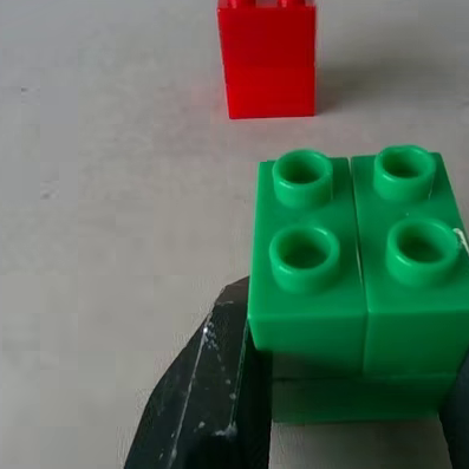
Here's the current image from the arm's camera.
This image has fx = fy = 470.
> Which fits the blank to make this true, farther from or closer to: 'the green cube at [306, 314] is ___ the camera than the red cube at [266, 13]'?
closer to
> If a pan meant to centre the green cube at [306, 314] went the wrong way, which edge of the view would the green cube at [306, 314] drift toward, left or right?
right
